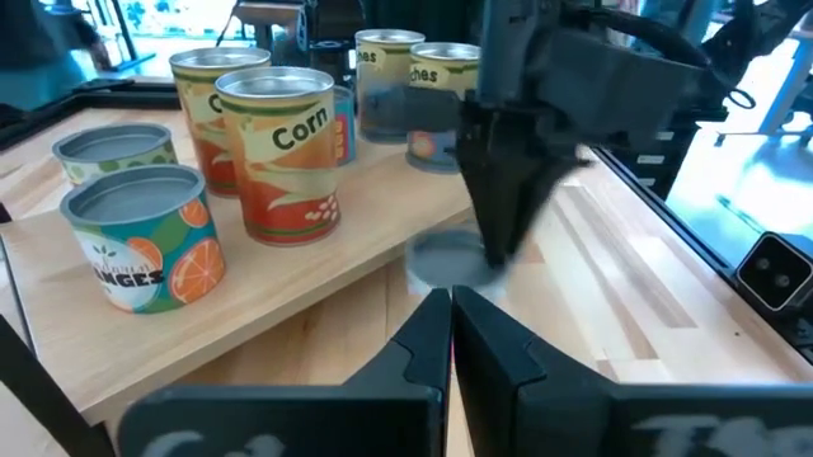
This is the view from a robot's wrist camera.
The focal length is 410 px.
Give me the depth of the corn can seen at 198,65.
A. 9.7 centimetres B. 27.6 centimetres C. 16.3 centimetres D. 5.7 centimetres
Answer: B.
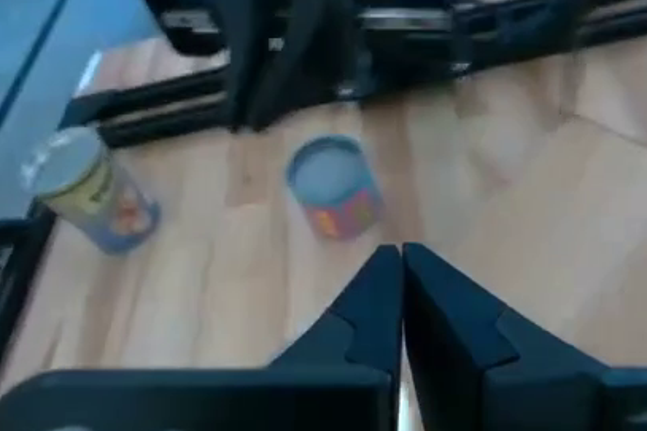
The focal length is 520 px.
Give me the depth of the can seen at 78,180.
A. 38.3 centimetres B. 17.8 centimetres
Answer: A.
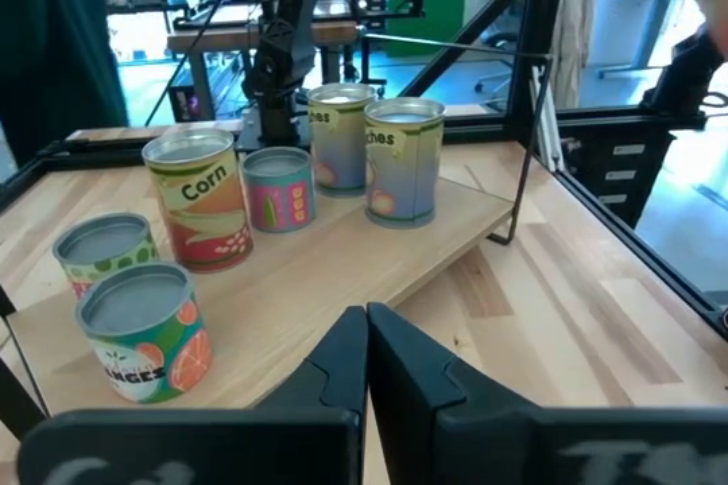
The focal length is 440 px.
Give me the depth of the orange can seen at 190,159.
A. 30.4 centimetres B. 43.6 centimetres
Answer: A.
